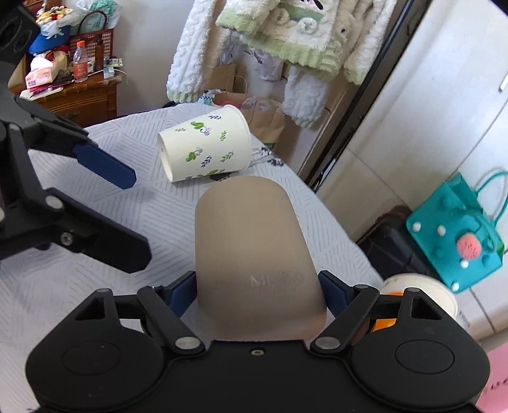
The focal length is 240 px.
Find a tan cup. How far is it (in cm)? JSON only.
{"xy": [254, 254], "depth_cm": 11.3}
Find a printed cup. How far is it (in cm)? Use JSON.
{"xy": [205, 146], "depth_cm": 20.7}
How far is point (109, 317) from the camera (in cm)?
6.1
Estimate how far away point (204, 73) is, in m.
0.726
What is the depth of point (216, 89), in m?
1.038
